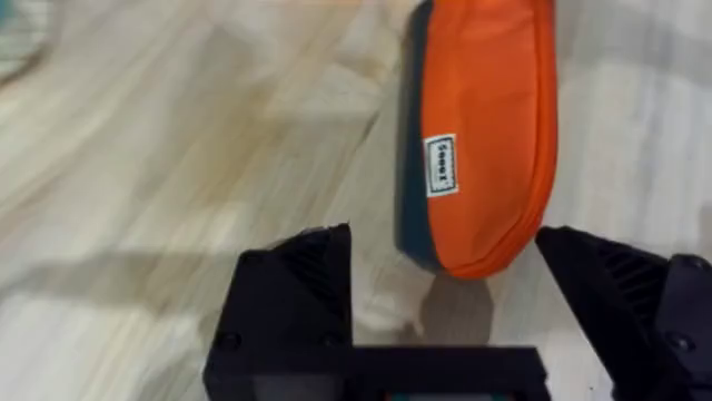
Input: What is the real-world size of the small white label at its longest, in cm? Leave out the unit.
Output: 3.7
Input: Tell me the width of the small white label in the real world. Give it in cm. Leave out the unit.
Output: 1.7
